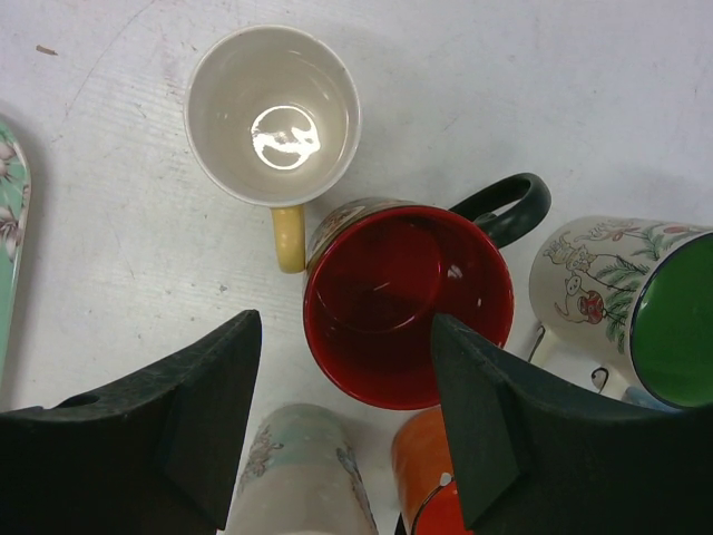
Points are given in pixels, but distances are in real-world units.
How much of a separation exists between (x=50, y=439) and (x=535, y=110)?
0.336m

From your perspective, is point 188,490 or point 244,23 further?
point 244,23

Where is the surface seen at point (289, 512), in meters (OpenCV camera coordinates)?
(-0.032, 0.120, 0.212)

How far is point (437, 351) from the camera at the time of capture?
141 mm

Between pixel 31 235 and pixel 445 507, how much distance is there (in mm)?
318

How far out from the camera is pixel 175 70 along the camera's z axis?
0.280 metres

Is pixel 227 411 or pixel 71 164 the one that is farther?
pixel 71 164

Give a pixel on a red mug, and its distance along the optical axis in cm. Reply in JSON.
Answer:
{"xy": [407, 300], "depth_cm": 31.5}

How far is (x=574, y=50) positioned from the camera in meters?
0.306

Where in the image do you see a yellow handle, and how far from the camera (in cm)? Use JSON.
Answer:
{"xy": [290, 239], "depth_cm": 21.8}

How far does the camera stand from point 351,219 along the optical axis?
21.6cm

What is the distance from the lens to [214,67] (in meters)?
0.196

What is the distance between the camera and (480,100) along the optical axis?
0.306 metres

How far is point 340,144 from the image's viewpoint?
220mm

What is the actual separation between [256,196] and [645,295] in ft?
0.673

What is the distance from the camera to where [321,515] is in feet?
0.687

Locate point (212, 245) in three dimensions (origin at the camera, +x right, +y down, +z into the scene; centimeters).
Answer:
(-9.8, -1.4, 30.4)

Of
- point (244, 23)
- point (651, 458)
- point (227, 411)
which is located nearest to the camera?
point (651, 458)

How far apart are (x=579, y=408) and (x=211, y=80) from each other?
19.6 centimetres
